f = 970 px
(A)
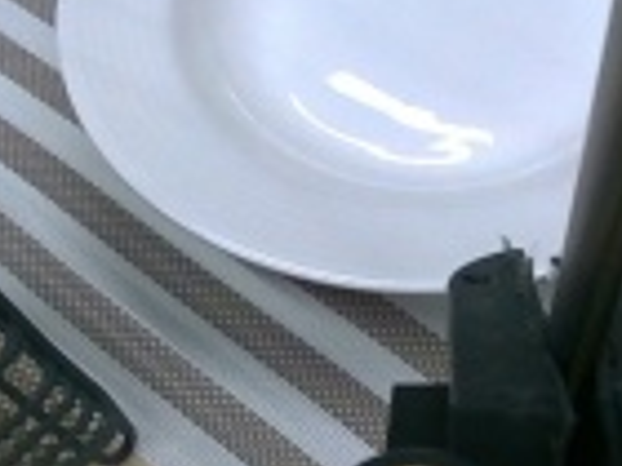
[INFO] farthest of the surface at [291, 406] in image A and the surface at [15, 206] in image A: surface at [15, 206] in image A
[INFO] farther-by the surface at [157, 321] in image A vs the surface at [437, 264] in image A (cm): 4.2
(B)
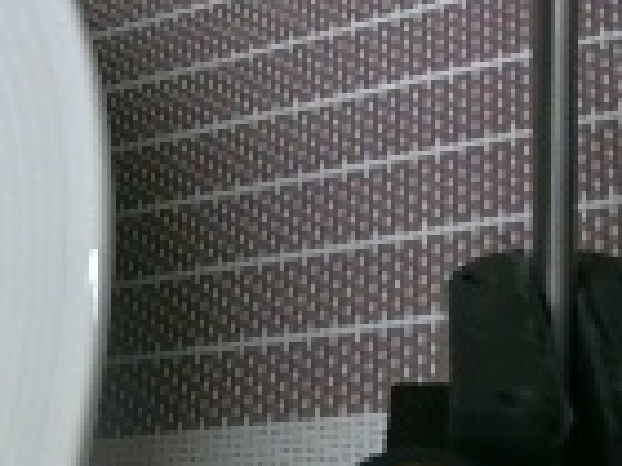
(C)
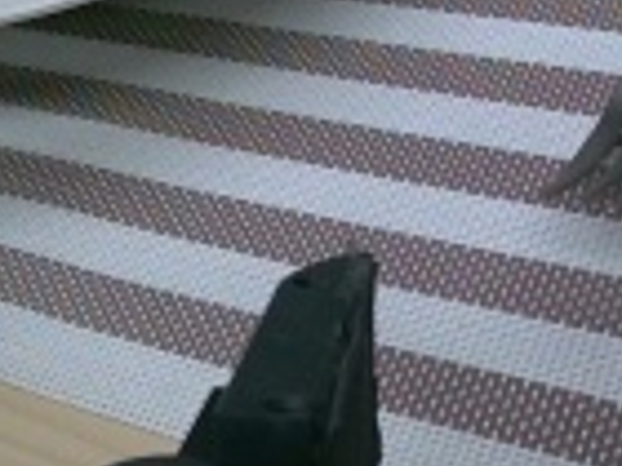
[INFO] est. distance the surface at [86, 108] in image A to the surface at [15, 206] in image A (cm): 4.8
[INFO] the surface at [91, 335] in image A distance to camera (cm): 26.8
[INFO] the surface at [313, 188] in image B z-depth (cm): 14.8
